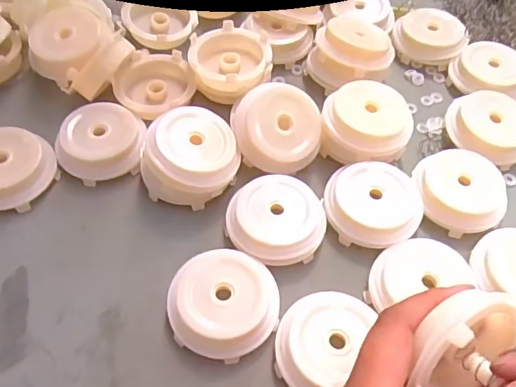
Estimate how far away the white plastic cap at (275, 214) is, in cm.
28.8
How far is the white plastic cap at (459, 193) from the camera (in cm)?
30.5
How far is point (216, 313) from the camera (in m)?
0.249
